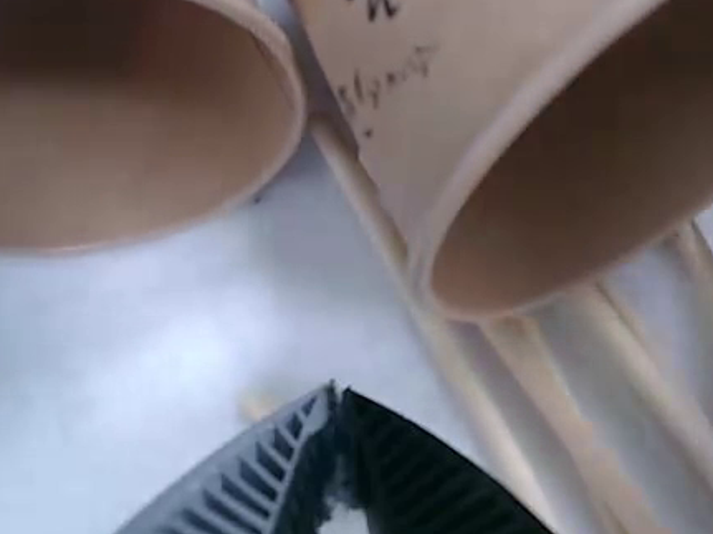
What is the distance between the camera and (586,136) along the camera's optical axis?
0.132m

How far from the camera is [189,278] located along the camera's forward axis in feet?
0.489

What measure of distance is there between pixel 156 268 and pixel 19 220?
0.086 feet

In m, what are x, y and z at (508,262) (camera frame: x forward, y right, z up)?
(0.130, 0.027, 0.001)

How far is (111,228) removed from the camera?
0.148 metres

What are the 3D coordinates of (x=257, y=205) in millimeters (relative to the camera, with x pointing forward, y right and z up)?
(149, -20, 12)

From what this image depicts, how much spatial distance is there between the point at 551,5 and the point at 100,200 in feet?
0.345

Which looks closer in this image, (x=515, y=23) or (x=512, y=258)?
(x=515, y=23)

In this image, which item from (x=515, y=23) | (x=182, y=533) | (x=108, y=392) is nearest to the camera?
(x=515, y=23)

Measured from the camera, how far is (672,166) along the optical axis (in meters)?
0.124

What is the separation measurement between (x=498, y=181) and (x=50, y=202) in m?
0.086

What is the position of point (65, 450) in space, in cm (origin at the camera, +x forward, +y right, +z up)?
(14.7, -5.6, -3.5)

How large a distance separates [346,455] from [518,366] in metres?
0.035

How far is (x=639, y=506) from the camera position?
0.409 feet

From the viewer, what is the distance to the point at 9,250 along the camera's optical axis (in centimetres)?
14.0

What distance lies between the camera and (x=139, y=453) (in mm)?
144

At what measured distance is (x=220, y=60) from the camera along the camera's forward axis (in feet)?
0.476

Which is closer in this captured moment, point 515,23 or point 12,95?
point 515,23

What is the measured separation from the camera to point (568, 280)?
0.128m

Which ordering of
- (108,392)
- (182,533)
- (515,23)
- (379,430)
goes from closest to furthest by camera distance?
(515,23), (182,533), (379,430), (108,392)

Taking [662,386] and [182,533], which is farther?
[662,386]

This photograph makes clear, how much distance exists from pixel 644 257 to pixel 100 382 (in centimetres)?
10.6

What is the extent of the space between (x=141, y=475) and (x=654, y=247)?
10.5 cm
